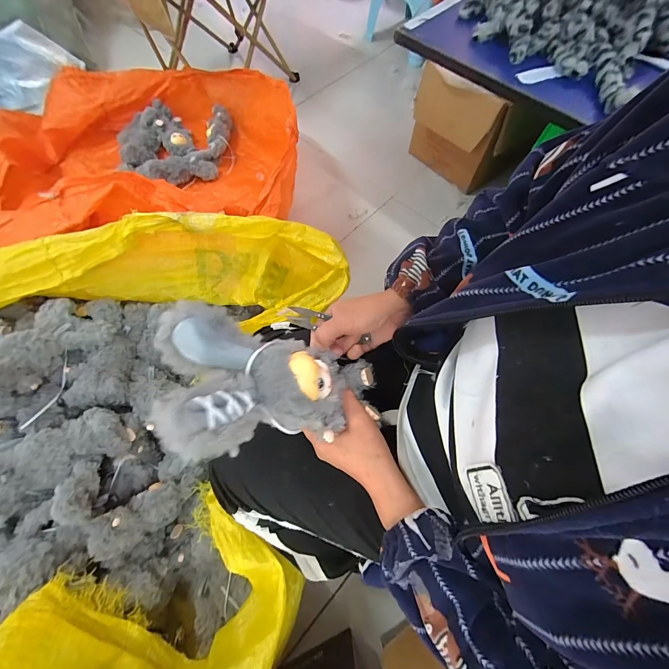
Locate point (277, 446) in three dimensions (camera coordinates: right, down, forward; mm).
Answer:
(-65, 127, 350)

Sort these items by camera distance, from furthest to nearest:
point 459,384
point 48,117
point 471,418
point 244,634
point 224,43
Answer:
point 224,43
point 48,117
point 244,634
point 459,384
point 471,418

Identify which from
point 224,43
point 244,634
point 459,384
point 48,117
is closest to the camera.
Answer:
point 459,384

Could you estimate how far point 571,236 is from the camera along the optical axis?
8.00 inches

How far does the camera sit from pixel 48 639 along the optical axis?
0.398 meters

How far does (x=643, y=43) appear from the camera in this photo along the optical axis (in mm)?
389

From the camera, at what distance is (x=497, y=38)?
43.6 centimetres

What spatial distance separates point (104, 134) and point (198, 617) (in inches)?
58.24

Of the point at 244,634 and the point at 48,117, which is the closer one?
the point at 244,634

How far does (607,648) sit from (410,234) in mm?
979

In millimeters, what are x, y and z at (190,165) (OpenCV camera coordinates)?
(-476, -558, 1016)

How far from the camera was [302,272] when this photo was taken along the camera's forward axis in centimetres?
65.2

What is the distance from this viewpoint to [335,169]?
1.143m

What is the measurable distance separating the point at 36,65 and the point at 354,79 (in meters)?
1.174

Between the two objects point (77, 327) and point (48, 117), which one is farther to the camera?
point (48, 117)

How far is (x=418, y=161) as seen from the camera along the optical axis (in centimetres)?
112.2

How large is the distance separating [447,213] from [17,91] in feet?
5.331

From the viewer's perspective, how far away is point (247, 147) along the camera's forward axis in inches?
44.36

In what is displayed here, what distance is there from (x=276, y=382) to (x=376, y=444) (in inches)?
4.72

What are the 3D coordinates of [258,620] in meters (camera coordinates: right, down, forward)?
(-0.104, 0.394, 0.423)

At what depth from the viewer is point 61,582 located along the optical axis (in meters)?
0.441

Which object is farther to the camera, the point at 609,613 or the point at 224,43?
the point at 224,43

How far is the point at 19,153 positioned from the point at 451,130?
129.7cm
